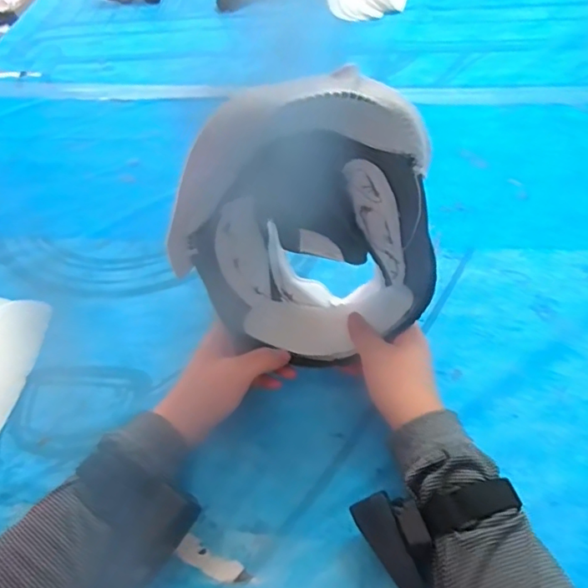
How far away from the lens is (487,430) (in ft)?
1.544

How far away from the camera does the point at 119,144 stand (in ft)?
2.590

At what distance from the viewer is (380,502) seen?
394 mm

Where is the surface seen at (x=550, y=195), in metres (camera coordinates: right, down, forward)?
(0.308, -0.118, 0.651)

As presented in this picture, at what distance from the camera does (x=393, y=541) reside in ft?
1.262

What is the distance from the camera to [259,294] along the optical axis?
0.507 m

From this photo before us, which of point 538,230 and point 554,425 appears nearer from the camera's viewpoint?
point 554,425

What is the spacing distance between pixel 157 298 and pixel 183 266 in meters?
0.220

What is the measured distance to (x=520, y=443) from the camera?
462mm

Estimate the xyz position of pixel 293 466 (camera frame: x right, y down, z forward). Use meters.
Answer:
(0.000, 0.150, 0.471)

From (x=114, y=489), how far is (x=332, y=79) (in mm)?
329

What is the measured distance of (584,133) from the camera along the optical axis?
2.403ft

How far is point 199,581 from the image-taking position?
0.414m

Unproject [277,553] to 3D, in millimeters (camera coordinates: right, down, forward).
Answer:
(-13, 204, 426)

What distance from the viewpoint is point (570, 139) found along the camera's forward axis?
726mm

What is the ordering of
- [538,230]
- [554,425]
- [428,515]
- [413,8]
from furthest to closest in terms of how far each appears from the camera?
[413,8]
[538,230]
[554,425]
[428,515]

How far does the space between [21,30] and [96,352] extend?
799 mm

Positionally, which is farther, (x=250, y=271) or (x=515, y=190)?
(x=515, y=190)

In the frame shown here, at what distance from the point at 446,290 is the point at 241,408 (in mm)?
249

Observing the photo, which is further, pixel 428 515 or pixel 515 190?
pixel 515 190

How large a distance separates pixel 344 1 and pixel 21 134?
24.58 inches

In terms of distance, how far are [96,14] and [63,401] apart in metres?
0.864

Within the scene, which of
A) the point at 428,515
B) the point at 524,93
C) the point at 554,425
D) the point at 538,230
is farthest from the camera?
the point at 524,93
